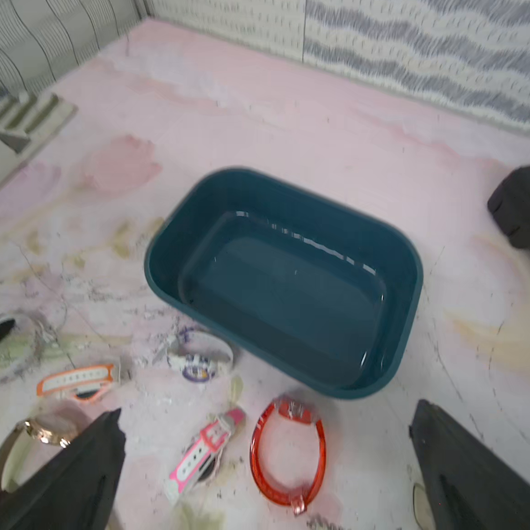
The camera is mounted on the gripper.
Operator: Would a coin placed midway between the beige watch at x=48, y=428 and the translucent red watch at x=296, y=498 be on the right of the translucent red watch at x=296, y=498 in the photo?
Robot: No.
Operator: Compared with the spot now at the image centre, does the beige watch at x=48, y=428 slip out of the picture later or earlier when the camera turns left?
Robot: Later.
